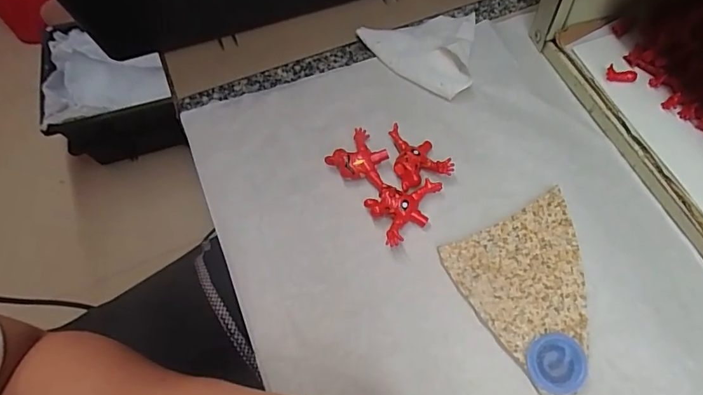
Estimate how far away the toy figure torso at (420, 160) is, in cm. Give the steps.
Edge pixels: (393, 123), (420, 187)
Actual span ≈ 4.4 cm
Span in the image = √((420 - 393)² + (187 - 123)²) = 69 px
Focal length ≈ 450 px
Distance from the camera = focal length × actual span / span in the image = 450 × 4.4 / 69 = 28.7 cm
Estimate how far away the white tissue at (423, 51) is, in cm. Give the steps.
Edge pixels: (356, 33), (475, 33)
Actual span ≈ 8.7 cm
Span in the image = 475 - 356 = 119 px
Distance from the camera = focal length × actual span / span in the image = 450 × 8.7 / 119 = 32.9 cm
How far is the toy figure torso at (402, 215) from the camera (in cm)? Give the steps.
Edge pixels: (440, 183), (386, 244)
Actual span ≈ 5.0 cm
Span in the image = √((440 - 386)² + (244 - 183)²) = 81 px
Distance from the camera = focal length × actual span / span in the image = 450 × 5.0 / 81 = 27.8 cm
